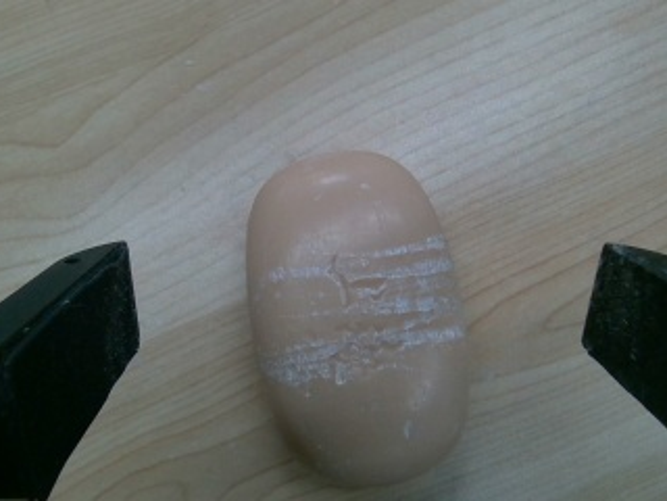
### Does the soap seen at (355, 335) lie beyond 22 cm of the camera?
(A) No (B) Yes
(A)

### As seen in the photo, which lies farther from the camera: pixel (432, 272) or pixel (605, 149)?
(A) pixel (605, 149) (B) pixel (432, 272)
(A)

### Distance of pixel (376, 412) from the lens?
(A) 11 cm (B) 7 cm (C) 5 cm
(A)

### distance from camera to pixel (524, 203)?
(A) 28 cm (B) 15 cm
(B)

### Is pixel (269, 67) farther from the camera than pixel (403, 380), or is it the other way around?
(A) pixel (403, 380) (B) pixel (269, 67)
(B)

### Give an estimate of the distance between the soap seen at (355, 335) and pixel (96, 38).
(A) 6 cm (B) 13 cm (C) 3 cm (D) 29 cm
(B)

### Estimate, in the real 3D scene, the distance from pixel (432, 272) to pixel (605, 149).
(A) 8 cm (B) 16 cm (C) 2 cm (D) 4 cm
(A)

